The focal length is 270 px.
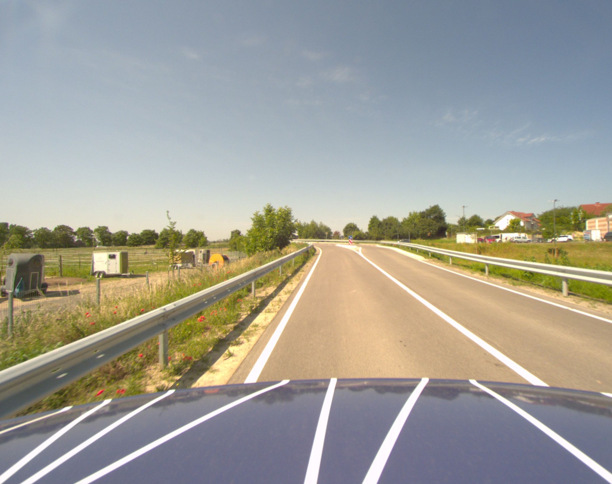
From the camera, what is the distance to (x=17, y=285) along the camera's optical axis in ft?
57.2

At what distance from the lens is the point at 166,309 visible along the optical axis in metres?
6.72

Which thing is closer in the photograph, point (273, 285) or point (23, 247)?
point (273, 285)

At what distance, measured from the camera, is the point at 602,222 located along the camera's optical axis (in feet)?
215

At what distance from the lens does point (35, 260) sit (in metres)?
18.2

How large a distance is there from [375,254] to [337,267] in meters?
9.55

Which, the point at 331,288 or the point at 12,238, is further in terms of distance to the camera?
the point at 12,238

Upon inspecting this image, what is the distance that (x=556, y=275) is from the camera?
22.0 feet

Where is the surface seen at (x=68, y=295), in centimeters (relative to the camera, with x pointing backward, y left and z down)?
(-1945, 1534, 348)

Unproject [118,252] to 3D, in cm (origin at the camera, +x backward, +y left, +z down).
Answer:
(-2871, 1815, 102)

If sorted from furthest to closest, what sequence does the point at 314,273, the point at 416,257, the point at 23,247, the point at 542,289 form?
1. the point at 23,247
2. the point at 416,257
3. the point at 314,273
4. the point at 542,289

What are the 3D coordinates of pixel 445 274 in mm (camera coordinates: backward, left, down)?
(-11435, -6237, 1420)

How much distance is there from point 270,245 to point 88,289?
13.6 m

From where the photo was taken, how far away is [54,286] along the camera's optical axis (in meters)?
22.8

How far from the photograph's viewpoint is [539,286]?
8213 mm

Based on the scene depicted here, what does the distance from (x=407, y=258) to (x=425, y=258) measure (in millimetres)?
1334

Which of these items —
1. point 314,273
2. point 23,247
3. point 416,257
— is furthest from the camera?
point 23,247

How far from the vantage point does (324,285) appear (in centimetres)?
946

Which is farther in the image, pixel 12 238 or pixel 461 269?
pixel 12 238

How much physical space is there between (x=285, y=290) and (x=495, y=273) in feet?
28.6

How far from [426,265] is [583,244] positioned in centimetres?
3993

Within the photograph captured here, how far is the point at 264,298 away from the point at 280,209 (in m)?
15.5

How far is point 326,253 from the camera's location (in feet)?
84.9
